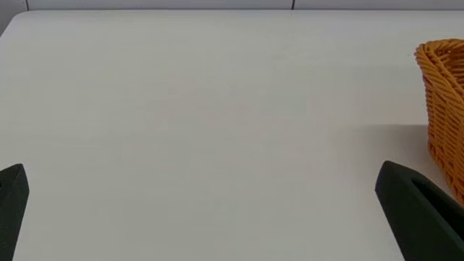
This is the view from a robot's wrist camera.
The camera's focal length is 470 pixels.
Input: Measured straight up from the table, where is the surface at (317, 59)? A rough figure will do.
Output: Approximately 0 mm
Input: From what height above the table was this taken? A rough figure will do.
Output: Approximately 272 mm
